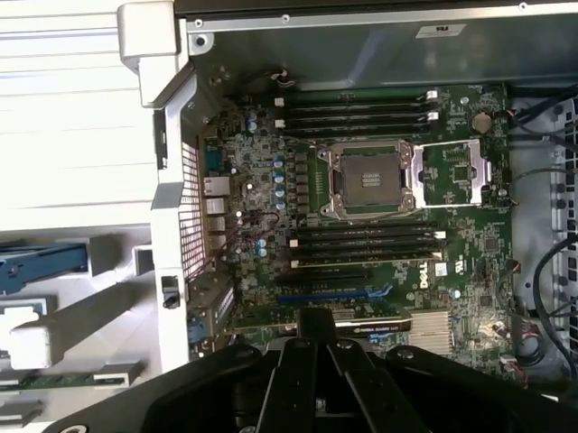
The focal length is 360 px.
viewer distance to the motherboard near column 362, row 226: 14 inches
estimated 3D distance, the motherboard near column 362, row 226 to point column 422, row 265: 3 inches
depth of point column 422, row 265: 14 inches
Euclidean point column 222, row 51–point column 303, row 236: 7 inches
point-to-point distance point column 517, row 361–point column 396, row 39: 14 inches
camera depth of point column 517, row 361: 15 inches
